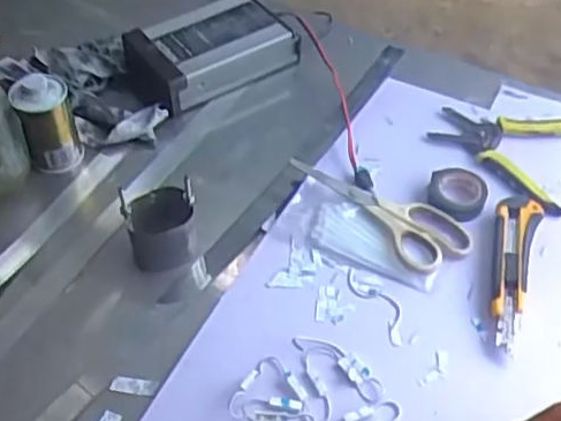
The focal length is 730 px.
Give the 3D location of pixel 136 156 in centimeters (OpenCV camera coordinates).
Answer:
(-16.2, -6.1, 82.1)

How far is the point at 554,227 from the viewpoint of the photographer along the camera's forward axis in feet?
2.290

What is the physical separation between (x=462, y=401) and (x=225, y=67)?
0.469 metres

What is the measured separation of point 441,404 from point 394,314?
92 mm

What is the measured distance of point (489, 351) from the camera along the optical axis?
0.612 metres

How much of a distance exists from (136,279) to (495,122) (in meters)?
0.422

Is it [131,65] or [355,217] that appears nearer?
[355,217]

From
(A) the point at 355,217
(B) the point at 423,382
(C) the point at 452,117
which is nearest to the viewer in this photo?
(B) the point at 423,382

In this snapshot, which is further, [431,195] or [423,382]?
[431,195]

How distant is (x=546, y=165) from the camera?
0.761 m

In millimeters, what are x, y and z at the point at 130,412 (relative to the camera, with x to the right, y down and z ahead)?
(-120, 162, 585)

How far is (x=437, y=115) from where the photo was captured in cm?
82.6

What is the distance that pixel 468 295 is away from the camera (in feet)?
2.109

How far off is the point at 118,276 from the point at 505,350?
13.76 inches

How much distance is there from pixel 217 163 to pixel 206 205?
7.1 cm

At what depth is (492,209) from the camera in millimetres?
707

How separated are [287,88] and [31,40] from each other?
1.214ft

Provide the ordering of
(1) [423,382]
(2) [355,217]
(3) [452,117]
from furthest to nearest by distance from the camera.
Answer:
1. (3) [452,117]
2. (2) [355,217]
3. (1) [423,382]

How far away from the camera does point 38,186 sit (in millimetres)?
772

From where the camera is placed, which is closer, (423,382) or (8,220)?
(423,382)

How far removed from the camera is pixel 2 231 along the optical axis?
762mm

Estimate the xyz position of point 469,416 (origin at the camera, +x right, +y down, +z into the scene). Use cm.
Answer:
(14.8, 16.2, 57.3)

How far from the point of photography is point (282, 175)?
0.766 m
